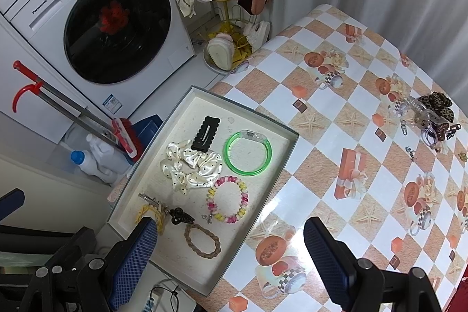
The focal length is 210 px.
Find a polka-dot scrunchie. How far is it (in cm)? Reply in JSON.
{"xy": [190, 170], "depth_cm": 34.0}
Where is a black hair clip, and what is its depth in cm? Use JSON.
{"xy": [204, 134], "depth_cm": 35.3}
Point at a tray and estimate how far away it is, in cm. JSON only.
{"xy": [151, 190], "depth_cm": 35.4}
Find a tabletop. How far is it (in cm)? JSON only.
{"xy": [321, 149], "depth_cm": 34.9}
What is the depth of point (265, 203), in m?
0.302
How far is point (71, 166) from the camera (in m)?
0.745
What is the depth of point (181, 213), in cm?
31.6
